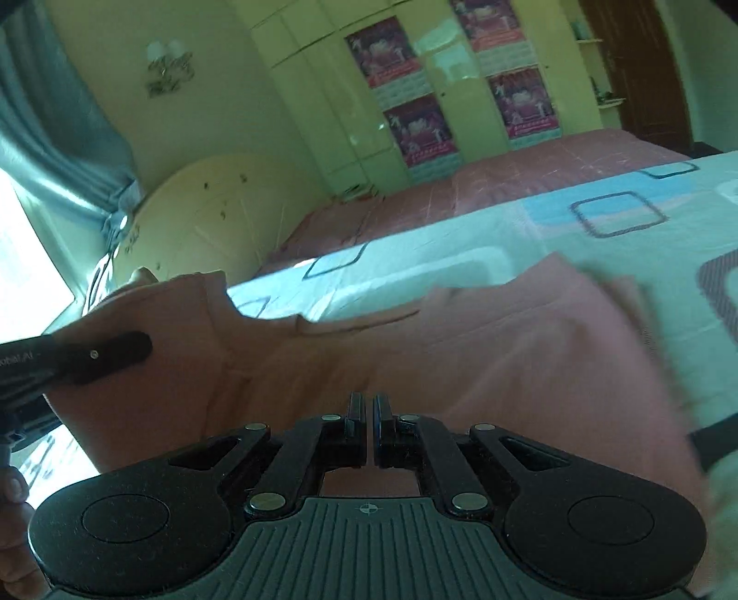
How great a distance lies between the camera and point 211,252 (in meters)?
1.329

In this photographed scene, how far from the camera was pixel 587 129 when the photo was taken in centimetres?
174.5

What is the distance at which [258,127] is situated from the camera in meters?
1.826

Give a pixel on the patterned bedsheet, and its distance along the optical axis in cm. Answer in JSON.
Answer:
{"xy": [484, 240], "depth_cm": 39.3}

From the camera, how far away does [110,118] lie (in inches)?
36.77

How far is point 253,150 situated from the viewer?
176.4 centimetres

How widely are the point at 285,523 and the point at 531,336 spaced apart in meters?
0.224

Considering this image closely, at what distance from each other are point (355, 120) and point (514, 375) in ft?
7.927

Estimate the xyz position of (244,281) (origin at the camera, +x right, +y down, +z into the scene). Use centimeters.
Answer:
(-56.1, -17.0, 147.9)

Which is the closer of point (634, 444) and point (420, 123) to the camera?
point (634, 444)

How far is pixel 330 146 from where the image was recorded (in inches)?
90.80

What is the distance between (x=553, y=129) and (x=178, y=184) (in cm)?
225.1

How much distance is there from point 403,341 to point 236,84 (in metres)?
2.197

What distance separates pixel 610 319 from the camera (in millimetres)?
189

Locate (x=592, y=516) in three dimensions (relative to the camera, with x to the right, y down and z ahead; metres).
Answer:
(0.041, 0.036, 0.046)

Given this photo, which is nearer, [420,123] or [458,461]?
[458,461]

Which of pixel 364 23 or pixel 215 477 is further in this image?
pixel 364 23

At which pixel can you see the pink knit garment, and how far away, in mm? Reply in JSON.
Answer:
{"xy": [461, 351], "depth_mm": 254}

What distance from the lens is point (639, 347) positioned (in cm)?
17.5
